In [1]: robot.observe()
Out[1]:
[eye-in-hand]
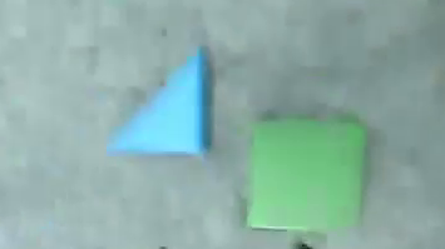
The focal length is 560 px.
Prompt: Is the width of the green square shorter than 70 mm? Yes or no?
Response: yes

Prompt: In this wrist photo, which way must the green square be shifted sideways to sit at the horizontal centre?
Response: left

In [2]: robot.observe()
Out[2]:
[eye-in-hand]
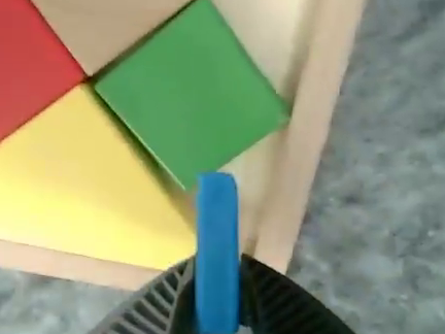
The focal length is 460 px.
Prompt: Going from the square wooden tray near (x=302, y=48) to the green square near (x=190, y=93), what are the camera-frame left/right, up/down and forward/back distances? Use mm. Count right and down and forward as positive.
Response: [-29, +11, +1]

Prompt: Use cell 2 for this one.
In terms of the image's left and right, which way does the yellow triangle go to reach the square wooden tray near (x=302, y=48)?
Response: right

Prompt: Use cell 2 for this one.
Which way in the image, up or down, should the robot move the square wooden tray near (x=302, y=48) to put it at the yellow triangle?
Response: down

